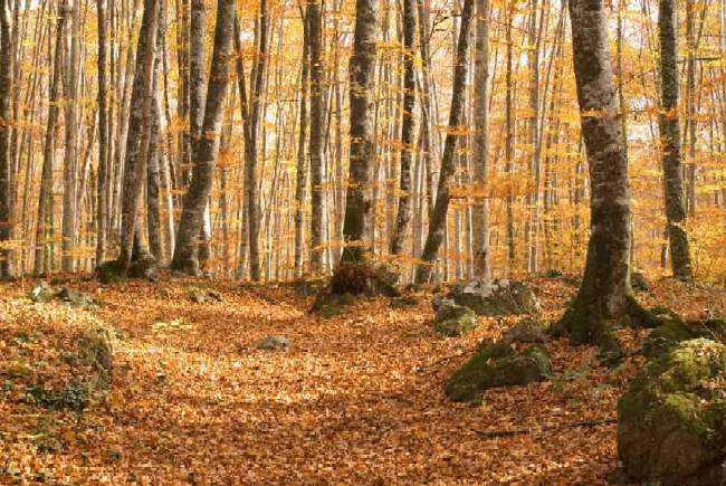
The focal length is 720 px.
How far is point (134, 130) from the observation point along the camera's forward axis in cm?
1494

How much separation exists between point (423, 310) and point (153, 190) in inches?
287

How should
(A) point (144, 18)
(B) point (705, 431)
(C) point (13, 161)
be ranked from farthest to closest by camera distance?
(C) point (13, 161)
(A) point (144, 18)
(B) point (705, 431)

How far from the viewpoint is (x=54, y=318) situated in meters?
9.18

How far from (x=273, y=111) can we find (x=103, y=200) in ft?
67.4

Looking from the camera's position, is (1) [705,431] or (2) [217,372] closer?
(1) [705,431]

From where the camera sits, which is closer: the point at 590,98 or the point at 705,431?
the point at 705,431

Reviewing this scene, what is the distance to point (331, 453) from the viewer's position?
7.16 meters

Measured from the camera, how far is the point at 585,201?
79.6ft

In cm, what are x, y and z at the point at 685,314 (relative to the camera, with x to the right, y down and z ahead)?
(459, 102, 1027)

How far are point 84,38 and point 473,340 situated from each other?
20.0m

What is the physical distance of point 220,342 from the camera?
38.0 feet

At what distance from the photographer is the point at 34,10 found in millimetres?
30906

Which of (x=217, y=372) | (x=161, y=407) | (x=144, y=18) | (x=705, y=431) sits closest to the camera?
(x=705, y=431)

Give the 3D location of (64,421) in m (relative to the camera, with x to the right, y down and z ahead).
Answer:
(-2.90, 1.73, 6.98)

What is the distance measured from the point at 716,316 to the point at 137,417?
6.63 meters

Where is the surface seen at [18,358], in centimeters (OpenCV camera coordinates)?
(-372, 124, 778)

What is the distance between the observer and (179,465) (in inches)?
260

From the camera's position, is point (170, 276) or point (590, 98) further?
point (170, 276)

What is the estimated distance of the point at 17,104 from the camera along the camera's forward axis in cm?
2447

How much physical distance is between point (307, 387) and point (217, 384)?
118cm

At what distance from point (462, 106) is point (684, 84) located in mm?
17544

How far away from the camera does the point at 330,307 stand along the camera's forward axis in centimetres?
1368
